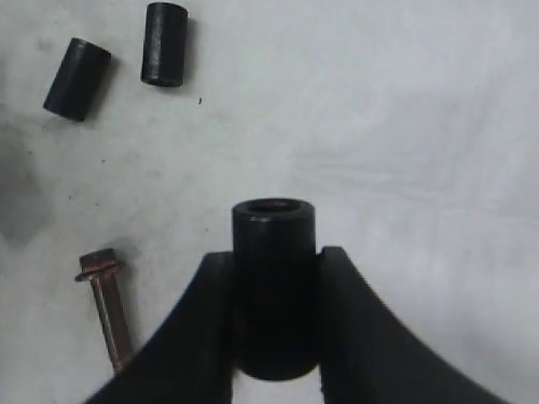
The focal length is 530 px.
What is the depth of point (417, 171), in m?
0.228
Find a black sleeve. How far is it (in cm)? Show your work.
Pixel: (276, 295)
Endpoints: (273, 198), (277, 380)
Size in the image = sqrt((277 - 273)^2 + (380 - 198)^2) = 182 px
Physical size ≈ 3.7 cm
Depth = focal length * physical size / size in the image = 530 * 3.7 / 182 = 10.8 cm
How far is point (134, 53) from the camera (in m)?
0.241
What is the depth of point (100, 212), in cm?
23.4
